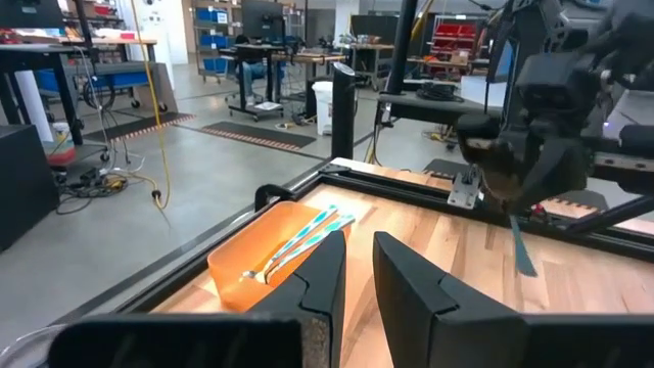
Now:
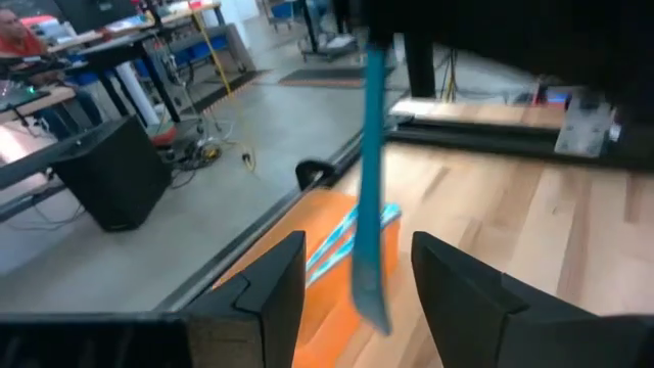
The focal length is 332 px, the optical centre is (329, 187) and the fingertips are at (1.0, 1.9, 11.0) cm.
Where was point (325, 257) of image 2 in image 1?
[295, 246]
